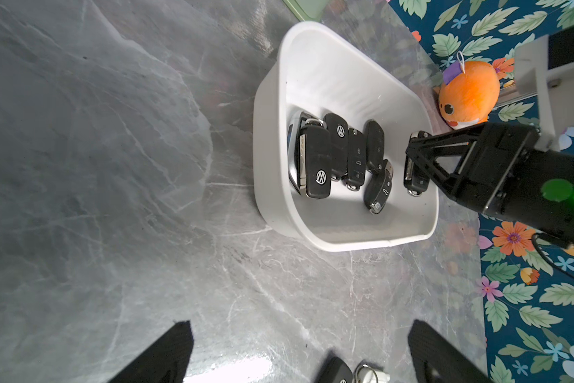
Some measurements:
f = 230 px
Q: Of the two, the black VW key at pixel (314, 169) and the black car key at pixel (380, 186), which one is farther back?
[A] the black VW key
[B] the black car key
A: B
